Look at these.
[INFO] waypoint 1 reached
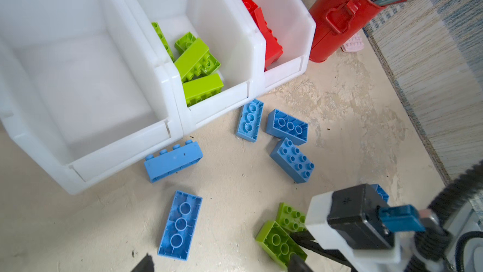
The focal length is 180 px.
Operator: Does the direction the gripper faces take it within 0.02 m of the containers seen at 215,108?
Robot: nope
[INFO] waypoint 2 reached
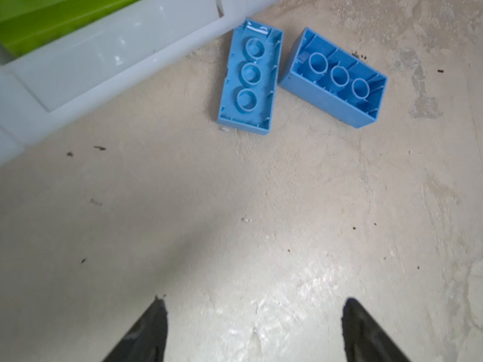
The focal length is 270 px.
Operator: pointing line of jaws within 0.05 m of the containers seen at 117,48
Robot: nope
